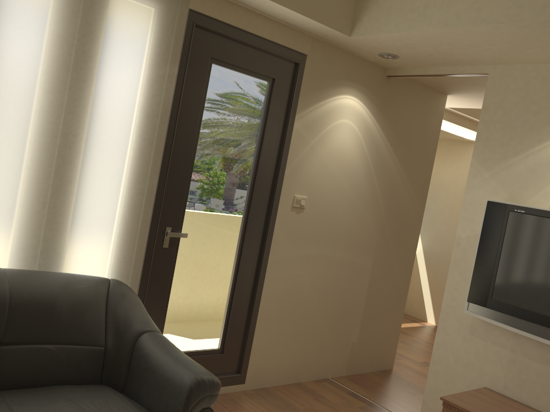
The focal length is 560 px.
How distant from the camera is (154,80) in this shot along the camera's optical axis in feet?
10.4

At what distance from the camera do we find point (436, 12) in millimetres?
3283

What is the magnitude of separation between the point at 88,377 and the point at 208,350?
122cm

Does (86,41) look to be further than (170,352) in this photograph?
Yes

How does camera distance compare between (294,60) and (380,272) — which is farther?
(380,272)

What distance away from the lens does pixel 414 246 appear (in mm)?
5193

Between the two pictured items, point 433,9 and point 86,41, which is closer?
point 86,41

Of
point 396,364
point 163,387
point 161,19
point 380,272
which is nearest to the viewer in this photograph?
point 163,387

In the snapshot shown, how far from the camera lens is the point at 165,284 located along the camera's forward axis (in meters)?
3.51

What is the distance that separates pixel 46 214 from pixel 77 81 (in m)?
0.72

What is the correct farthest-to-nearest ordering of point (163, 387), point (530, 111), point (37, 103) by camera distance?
point (530, 111) > point (37, 103) > point (163, 387)

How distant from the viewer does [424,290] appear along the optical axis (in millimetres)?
7742

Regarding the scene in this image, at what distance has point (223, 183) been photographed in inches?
146

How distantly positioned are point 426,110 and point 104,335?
3.45m

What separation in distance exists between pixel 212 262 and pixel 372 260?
5.39ft

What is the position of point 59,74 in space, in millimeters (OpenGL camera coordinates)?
(-1114, 677, -2820)

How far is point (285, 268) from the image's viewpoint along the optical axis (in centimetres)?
415

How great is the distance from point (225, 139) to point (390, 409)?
2400mm

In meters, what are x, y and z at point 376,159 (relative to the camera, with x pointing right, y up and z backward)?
(0.84, 0.39, -4.63)

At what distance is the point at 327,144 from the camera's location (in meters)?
4.22

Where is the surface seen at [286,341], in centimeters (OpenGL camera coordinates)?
(9, -104, -429)

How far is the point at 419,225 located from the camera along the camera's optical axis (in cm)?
519

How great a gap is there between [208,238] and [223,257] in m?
0.20
